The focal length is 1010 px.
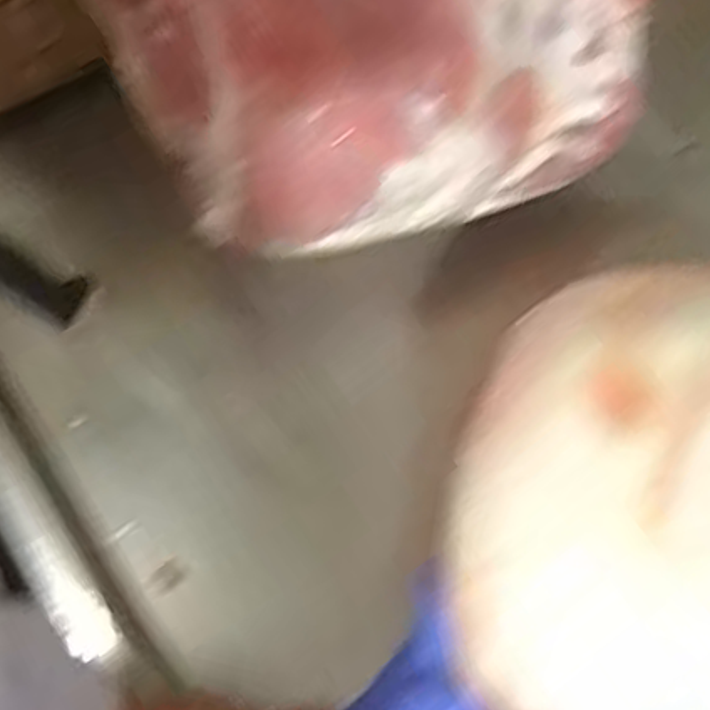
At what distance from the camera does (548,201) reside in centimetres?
67.9

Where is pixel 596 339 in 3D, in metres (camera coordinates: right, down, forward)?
(0.108, -0.008, 0.452)

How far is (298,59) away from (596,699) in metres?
0.356

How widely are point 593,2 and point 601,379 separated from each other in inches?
12.21

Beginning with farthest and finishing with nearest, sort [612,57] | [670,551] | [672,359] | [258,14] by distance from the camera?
[612,57] > [258,14] > [672,359] > [670,551]

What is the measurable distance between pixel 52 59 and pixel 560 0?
39.4 cm

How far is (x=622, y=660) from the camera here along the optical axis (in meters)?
0.378

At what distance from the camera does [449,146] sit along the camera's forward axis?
597 mm

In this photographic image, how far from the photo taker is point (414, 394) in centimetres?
70.0

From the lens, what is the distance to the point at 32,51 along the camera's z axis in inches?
29.40

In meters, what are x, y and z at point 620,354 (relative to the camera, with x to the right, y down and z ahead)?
(0.115, -0.001, 0.443)

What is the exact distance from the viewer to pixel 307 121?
0.560 metres

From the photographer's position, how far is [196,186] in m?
0.645

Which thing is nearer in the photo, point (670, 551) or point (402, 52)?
point (670, 551)

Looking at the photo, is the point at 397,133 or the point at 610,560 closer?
the point at 610,560

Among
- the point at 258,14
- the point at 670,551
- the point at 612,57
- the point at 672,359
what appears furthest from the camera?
the point at 612,57

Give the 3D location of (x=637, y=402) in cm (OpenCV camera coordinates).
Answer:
(11.7, 1.9, 42.2)

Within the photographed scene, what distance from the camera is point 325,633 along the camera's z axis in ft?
2.269

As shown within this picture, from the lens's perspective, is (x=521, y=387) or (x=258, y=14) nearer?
(x=521, y=387)

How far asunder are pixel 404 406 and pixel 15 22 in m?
0.396

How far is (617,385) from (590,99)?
278mm

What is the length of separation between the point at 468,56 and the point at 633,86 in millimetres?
126

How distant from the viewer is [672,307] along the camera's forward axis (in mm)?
462
